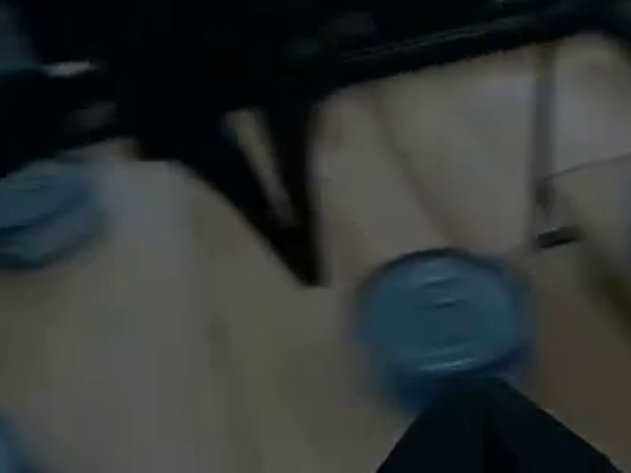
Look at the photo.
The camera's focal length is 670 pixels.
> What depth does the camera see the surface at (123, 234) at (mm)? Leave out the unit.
468
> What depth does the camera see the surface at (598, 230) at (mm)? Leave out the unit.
328
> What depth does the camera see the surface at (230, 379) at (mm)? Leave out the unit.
348
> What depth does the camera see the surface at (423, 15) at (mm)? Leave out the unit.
212
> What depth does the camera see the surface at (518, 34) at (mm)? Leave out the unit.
615
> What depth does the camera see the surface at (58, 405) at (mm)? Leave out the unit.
354
